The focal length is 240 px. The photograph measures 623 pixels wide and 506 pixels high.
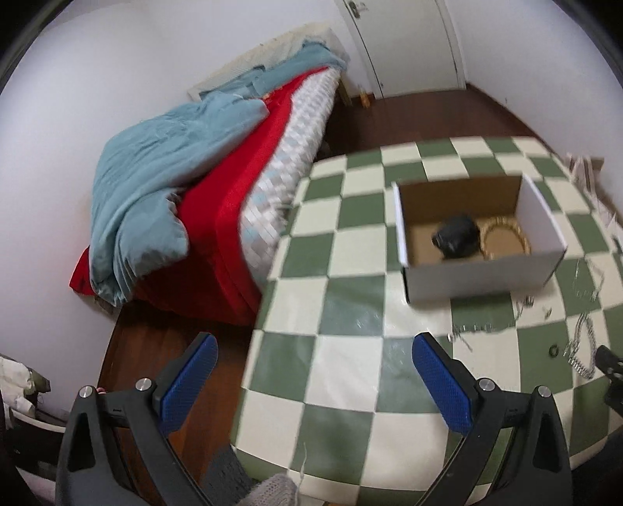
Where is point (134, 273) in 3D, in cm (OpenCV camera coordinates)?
(-39.6, 2.0, 42.3)

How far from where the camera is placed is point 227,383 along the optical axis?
731 millimetres

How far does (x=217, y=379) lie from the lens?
29.83 inches

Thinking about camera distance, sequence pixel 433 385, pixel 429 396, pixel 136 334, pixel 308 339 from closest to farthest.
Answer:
1. pixel 433 385
2. pixel 429 396
3. pixel 308 339
4. pixel 136 334

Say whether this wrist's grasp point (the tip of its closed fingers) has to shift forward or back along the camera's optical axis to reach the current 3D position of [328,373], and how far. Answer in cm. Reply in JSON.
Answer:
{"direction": "forward", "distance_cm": 9.4}

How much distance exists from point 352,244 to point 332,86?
3.928ft

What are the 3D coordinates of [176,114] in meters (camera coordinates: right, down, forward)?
(-0.713, -0.781, 0.917)

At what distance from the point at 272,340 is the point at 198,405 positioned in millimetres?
736

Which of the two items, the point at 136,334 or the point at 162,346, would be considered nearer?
the point at 162,346

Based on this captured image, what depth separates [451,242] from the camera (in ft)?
0.674

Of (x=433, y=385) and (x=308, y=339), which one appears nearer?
(x=433, y=385)

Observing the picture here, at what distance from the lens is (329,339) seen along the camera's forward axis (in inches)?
9.69

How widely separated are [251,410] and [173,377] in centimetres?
19.9

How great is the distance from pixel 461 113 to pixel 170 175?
1744 millimetres

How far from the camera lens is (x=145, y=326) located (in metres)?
1.115

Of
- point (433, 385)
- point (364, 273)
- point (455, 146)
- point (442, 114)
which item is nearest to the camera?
point (433, 385)

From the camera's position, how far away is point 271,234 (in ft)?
1.339

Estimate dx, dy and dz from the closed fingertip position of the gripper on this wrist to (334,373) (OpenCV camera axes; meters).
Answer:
(0.022, 0.076, 0.091)

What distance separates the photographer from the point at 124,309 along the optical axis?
1.305m

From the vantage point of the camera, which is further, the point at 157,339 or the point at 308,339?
the point at 157,339

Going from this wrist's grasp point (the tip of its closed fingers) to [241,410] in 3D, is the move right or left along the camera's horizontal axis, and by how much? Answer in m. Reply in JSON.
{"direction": "left", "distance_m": 0.082}

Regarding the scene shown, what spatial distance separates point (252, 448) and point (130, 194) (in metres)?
0.587

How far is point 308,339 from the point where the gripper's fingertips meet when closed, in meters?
0.134

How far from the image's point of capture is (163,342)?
98.0 cm

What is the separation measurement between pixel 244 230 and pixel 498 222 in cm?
39.6

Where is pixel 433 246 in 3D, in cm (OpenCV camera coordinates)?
(14.2, -2.0, 25.8)

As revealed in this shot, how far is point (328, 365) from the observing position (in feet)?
0.753
